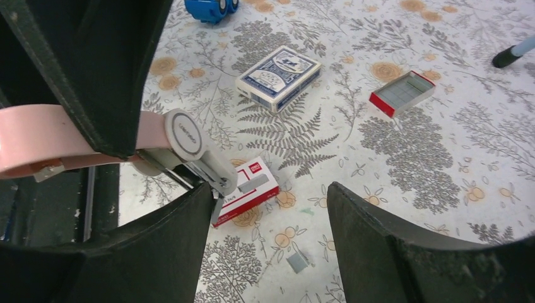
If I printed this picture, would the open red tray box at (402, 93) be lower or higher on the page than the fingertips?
The open red tray box at (402, 93) is higher in the picture.

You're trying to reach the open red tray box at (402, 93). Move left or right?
Right, no doubt.

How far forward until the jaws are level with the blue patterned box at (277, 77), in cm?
Something like 19.7 cm.

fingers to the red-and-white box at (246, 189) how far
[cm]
10.0 cm.

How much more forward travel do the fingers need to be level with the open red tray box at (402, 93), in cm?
That'd be 17.5 cm.

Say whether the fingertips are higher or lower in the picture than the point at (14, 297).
In the picture, the fingertips appear higher than the point at (14, 297).

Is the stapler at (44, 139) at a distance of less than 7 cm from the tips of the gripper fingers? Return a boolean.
false

